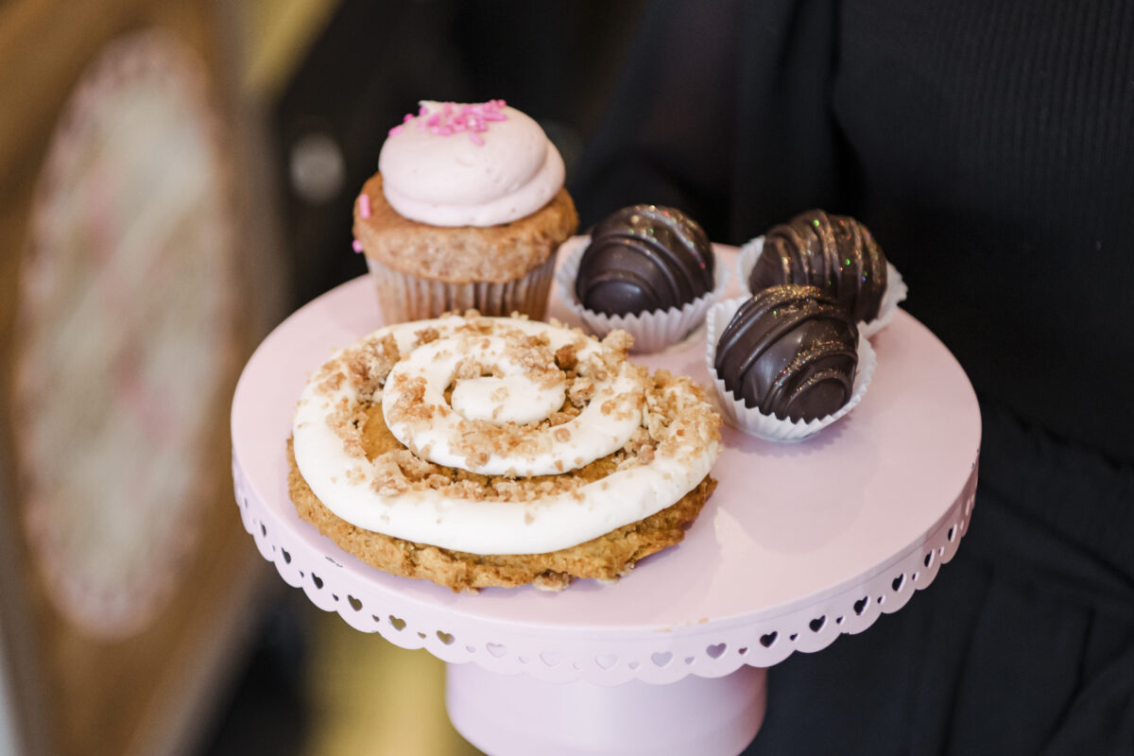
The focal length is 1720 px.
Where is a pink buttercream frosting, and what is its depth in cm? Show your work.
Pixel: (469, 165)
Opposite edges: (378, 165), (561, 165)
Size in pixels = 561 − 378 = 183 px
Real size ≈ 5.8 cm
Distance from the camera = focal length × real size / size in pixels = 1720 × 5.8 / 183 = 54.5 cm
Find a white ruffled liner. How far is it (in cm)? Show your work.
Pixel: (758, 417)
Opposite edges: (705, 361), (846, 413)
Size in pixels = √((846 − 705)² + (413 − 361)²) = 150 px
Real size ≈ 4.5 cm
Distance from the camera = focal length × real size / size in pixels = 1720 × 4.5 / 150 = 51.6 cm
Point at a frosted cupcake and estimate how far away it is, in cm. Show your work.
Pixel: (465, 214)
Opposite edges: (403, 319), (520, 111)
Size in pixels = √((520 − 403)² + (319 − 111)²) = 239 px
Real size ≈ 7.6 cm
Distance from the camera = focal length × real size / size in pixels = 1720 × 7.6 / 239 = 54.7 cm
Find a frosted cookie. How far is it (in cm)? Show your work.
Pixel: (500, 454)
Opposite edges: (293, 443), (711, 460)
Size in pixels = √((711 − 293)² + (460 − 443)²) = 418 px
Real size ≈ 11.6 cm
Distance from the camera = focal length × real size / size in pixels = 1720 × 11.6 / 418 = 47.7 cm
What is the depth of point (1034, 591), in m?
0.552
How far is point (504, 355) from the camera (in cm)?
50.5
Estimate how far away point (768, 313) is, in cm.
51.0
